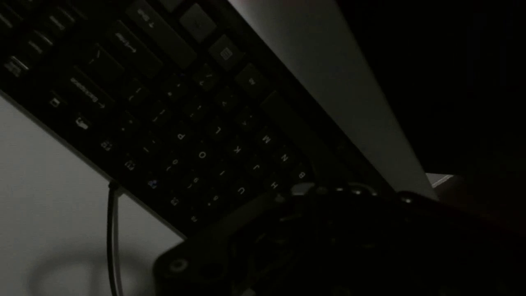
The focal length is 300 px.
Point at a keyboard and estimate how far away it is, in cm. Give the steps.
Location: (148, 79)
Opposite edges: (121, 184), (248, 25)
Span in pixels = √((248 - 121)² + (184 - 25)²) = 203 px
Real span ≈ 13.4 cm
Distance from the camera = focal length × real span / span in pixels = 300 × 13.4 / 203 = 19.8 cm
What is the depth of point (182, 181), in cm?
20.8
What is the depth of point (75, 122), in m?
0.188
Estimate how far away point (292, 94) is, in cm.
20.8
